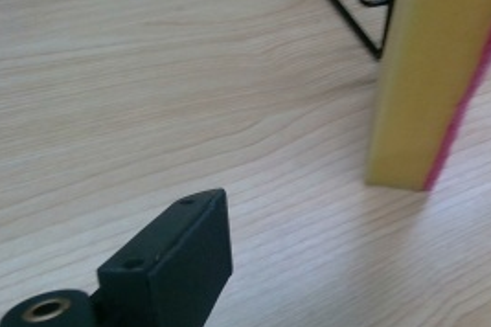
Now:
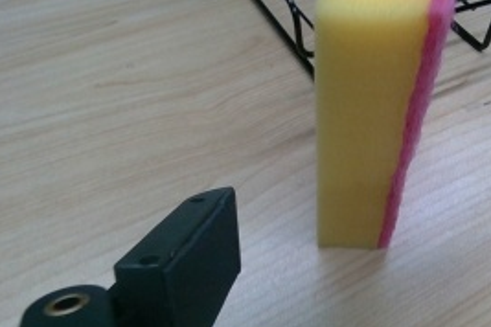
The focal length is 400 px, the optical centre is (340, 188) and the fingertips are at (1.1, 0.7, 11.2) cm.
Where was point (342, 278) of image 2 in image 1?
[388, 214]
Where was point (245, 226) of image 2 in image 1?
[293, 161]
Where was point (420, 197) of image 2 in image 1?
[461, 150]
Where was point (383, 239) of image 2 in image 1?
[430, 180]
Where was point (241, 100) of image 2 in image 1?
[289, 49]
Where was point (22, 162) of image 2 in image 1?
[75, 85]
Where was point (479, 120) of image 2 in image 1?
out of view
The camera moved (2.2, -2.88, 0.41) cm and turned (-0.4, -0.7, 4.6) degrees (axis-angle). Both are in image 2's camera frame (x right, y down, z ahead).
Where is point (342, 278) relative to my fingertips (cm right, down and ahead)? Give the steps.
Same point in image 1: (388, 214)
Lens distortion: small
Corrected for the turn = (388, 214) rotated by (0.4, 0.7, -4.6) degrees = (395, 207)
Parallax in y = 207 − 278 = -71 px
Pixels from centre = 207 − 188 = 19 px
Depth = (focal length × move down − pixels from centre × move ahead) / parallax = (400 × (-2.88) − 19 × 0.41) / (-71) = (-1152 − 7.79) / (-71) = -1159.79 / (-71) = 16.3 cm
Right of the camera = (x − centre x) × depth / focal length = (342 − 340) × 16.3 / 400 = 0.1 cm
Down from the camera = (y − centre y) × depth / focal length = (278 − 188) × 16.3 / 400 = 3.7 cm
Offset = (right, down, depth) − fingertips = (0.1, 3.7, 16.3) − (1.1, 0.7, 11.2) = (-1.0, 3.0, 5.1) cm
Would the fingertips close on that exact spot? no
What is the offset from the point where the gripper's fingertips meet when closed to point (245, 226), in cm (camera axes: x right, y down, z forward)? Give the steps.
Same point in image 1: (293, 161)
Lens distortion: small
Corrected for the turn = (293, 161) rotated by (0.4, 0.7, -4.6) degrees = (296, 162)
Parallax in y = 162 − 226 = -64 px
Pixels from centre = 162 − 188 = -26 px
Depth = (focal length × move down − pixels from centre × move ahead) / parallax = (400 × (-2.88) − (-26) × 0.41) / (-64) = (-1152 − (-10.66)) / (-64) = -1141.34 / (-64) = 17.8 cm
Right of the camera = (x − centre x) × depth / focal length = (245 − 340) × 17.8 / 400 = -4.2 cm
Down from the camera = (y − centre y) × depth / focal length = (226 − 188) × 17.8 / 400 = 1.7 cm
Offset = (right, down, depth) − fingertips = (-4.2, 1.7, 17.8) − (1.1, 0.7, 11.2) = (-5.3, 1.0, 6.6) cm
Would the fingertips close on that exact spot? no
